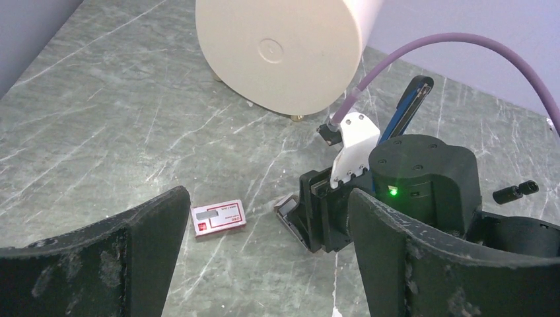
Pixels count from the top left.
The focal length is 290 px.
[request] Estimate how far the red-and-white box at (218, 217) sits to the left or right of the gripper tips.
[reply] The off-center distance of the red-and-white box from the gripper centerline is 7.6cm to the left.
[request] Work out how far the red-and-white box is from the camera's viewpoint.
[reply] The red-and-white box sits 38.1cm from the camera.
